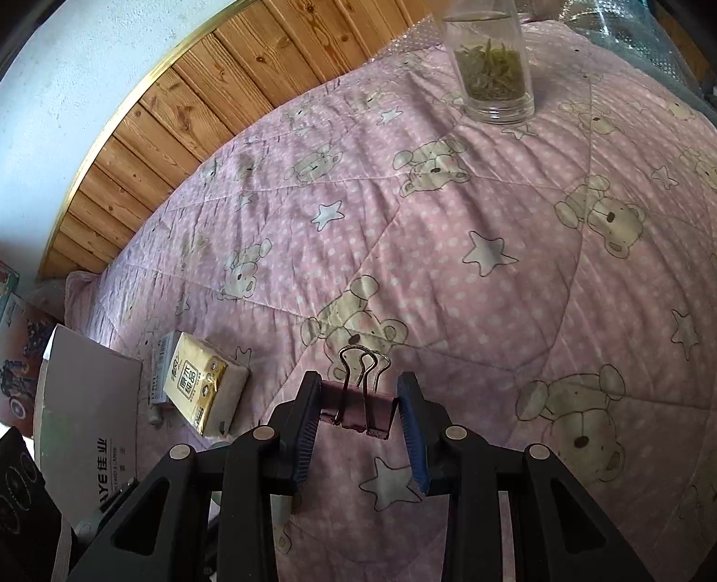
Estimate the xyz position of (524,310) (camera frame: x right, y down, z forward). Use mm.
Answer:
(80, 9, 120)

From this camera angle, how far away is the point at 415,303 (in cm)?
14.8

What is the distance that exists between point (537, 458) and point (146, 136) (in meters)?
0.650

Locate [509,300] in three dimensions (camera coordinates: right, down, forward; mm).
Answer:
(75, 4, 126)

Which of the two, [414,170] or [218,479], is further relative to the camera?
[414,170]

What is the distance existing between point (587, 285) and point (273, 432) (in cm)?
15.3

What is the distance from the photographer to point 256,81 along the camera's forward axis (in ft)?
1.182

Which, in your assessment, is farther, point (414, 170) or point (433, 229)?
point (414, 170)

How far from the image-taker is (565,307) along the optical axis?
111 millimetres

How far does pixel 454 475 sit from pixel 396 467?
61 mm

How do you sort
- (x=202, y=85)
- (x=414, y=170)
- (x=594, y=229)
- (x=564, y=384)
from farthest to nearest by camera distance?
(x=202, y=85), (x=414, y=170), (x=594, y=229), (x=564, y=384)

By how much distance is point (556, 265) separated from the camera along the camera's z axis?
12.2 cm

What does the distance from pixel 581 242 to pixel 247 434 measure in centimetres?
17.9

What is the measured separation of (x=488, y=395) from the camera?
4.39 inches

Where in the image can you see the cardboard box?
(89, 408)

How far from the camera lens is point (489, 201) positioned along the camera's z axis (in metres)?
0.156

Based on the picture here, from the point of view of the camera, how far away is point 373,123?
0.837 ft

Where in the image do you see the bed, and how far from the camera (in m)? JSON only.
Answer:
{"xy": [451, 270], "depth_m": 0.148}

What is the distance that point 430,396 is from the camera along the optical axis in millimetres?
123
